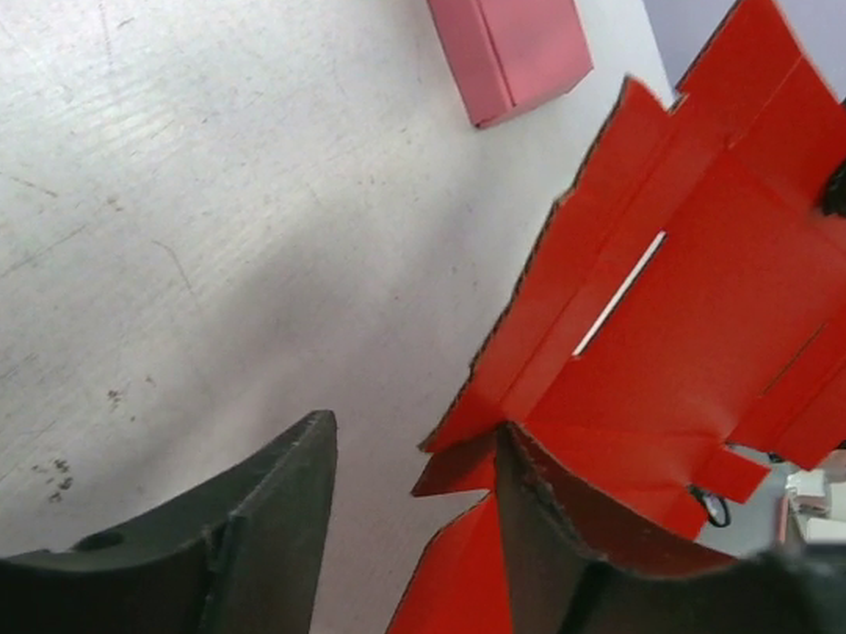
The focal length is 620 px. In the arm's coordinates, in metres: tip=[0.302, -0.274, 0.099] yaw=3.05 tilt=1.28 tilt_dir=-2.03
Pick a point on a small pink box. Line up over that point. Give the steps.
Small pink box: pixel (511, 32)
Spot straight below the gripper: (413, 430)
Offset right in the image ~ 0.126 m
Offset up in the image ~ 0.223 m
Image right, in the arm's axes = (cos(yaw), sin(yaw)) = (cos(3.05), sin(3.05)) = (-0.996, 0.091)
Image up, in the arm's axes = (-sin(yaw), cos(yaw)) = (-0.091, -0.996)
Move = offset right * image right + offset up * image up = 0.126 * (-0.996, 0.091) + 0.223 * (-0.091, -0.996) = (-0.146, -0.211) m
Target = tip + move = (0.302, -0.274) + (-0.146, -0.211) = (0.156, -0.485) m
Distance to move = sqrt((-0.146)**2 + (-0.211)**2) = 0.257 m
Already lined up (within 0.02 m)? 0.257 >= 0.02, so no
